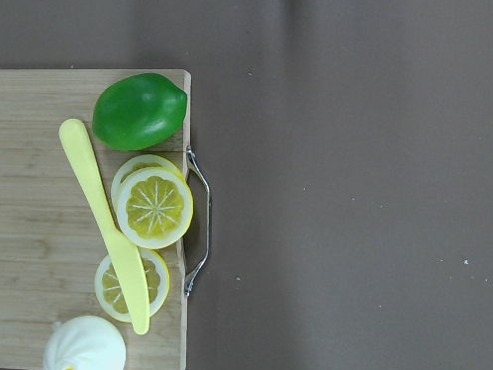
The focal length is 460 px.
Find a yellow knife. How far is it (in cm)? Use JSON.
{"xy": [102, 217], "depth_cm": 34.9}
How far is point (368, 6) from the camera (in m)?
0.365
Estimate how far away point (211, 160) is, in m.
0.369
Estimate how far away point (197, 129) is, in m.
0.371
